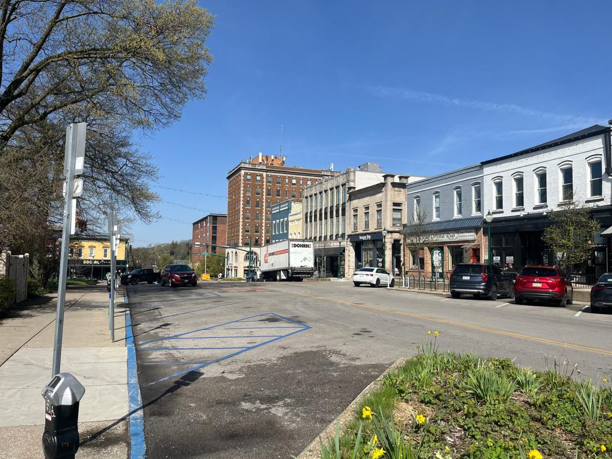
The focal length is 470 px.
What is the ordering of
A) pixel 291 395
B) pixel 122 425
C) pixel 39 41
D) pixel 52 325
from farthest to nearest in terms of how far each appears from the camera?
1. pixel 39 41
2. pixel 52 325
3. pixel 291 395
4. pixel 122 425

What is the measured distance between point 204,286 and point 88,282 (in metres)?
21.5

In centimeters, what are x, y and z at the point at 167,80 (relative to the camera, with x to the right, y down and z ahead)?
(-470, -507, 1591)

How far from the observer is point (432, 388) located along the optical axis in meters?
4.96

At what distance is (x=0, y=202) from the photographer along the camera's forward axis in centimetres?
1254

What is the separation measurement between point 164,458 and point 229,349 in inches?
213

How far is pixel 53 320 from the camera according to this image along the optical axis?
518 inches

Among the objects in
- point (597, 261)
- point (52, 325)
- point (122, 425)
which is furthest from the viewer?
point (597, 261)

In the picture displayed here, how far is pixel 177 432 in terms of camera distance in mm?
5066

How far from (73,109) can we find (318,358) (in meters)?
12.3

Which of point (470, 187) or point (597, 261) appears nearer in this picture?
point (597, 261)

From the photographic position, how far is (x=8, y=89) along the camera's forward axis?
14.5m

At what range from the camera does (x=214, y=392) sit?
258 inches

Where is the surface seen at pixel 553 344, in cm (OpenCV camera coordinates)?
(531, 246, 1006)

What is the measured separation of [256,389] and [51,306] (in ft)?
44.6

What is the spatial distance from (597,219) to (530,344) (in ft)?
61.7

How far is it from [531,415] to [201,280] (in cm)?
5368

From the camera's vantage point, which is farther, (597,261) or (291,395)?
(597,261)

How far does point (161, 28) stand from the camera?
14.5 metres

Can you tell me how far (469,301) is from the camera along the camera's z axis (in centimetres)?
2234

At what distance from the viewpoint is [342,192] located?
2238 inches

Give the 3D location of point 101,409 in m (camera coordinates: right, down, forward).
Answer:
(-2.51, 2.20, 5.75)

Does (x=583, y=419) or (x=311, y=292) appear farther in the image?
(x=311, y=292)
